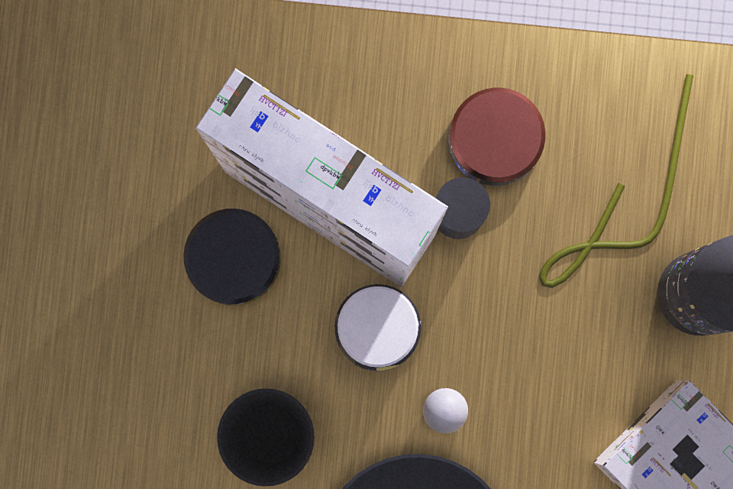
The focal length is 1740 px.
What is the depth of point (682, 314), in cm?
148.5
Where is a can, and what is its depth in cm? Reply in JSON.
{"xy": [232, 257], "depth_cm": 153.7}
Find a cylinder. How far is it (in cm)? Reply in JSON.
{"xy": [463, 207], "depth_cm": 150.2}
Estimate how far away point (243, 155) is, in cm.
129.8
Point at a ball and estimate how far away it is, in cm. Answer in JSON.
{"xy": [445, 410], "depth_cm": 152.2}
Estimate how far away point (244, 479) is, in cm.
146.3
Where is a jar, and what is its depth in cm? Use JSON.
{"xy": [377, 327], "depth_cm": 144.1}
